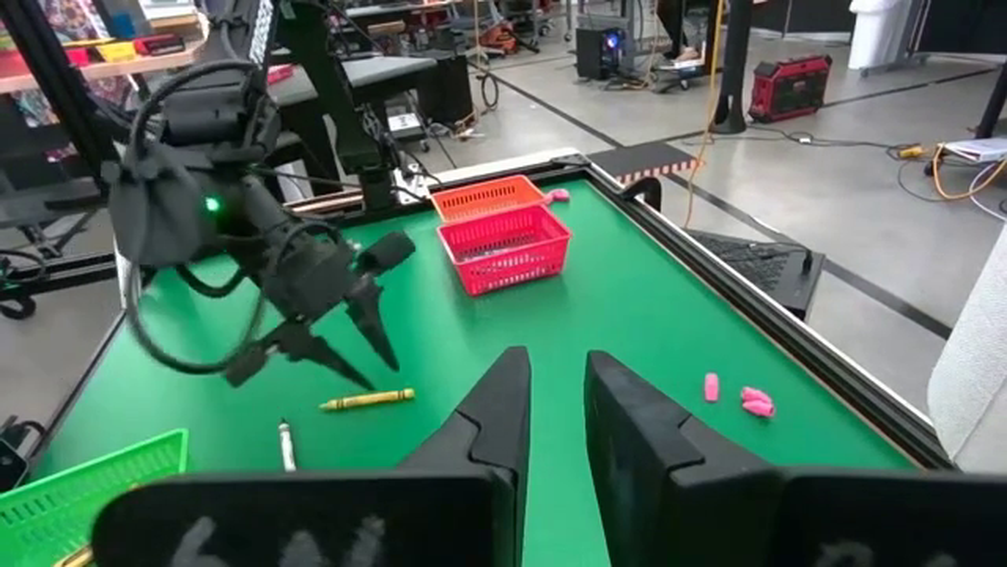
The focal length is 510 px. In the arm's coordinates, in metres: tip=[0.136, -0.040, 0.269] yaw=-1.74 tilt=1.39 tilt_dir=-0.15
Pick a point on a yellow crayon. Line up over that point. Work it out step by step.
Yellow crayon: pixel (348, 402)
Where the gripper would land: below the picture
Gap right in the picture ≈ -0.196 m
Gap up in the picture ≈ 0.283 m
Picture right, in the arm's axes = (cos(yaw), sin(yaw)) = (cos(-1.74), sin(-1.74)) = (-0.168, -0.986)
Picture up, in the arm's axes = (-sin(yaw), cos(yaw)) = (0.986, -0.168)
Move = gap right × picture right + gap up × picture up = -0.196 × (-0.168, -0.986) + 0.283 × (0.986, -0.168) = (0.312, 0.146) m
New position = tip + move = (0.136, -0.040) + (0.312, 0.146) = (0.448, 0.106) m
Distance to move = √(0.312² + 0.146²) = 0.344 m
Lined up already (within 0.02 m)? 0.344 ≥ 0.02, so no
